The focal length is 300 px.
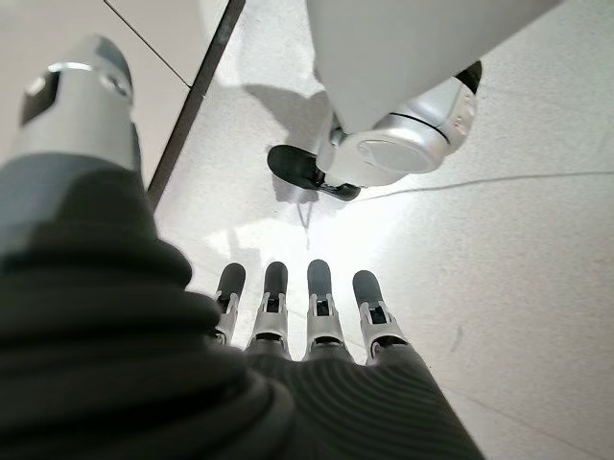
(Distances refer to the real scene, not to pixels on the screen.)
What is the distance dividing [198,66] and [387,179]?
14.12 inches

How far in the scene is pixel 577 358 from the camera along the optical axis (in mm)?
532

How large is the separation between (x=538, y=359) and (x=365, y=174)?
50.9cm

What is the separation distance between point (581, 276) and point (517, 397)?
0.238 m

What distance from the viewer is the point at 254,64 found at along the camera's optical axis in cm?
55.7

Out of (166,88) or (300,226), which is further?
(300,226)

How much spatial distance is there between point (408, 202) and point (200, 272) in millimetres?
402

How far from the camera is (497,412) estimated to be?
0.546m

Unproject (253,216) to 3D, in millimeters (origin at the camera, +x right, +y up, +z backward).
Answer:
(-59, -6, -563)

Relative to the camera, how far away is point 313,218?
0.558 metres

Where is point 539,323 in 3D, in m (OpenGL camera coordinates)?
(0.442, -0.191, -0.535)

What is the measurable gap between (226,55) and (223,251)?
362mm

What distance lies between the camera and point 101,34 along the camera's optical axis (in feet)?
0.995

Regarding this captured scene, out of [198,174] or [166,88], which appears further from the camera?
[198,174]

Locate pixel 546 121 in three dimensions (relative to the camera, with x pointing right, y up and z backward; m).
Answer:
(0.452, 0.159, -0.532)

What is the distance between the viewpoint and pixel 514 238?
0.536m

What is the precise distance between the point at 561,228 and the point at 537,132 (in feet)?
0.559

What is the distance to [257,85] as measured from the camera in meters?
0.557

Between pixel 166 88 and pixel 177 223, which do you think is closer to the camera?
pixel 166 88

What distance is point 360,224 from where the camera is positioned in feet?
1.818

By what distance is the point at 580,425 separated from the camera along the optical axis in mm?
535
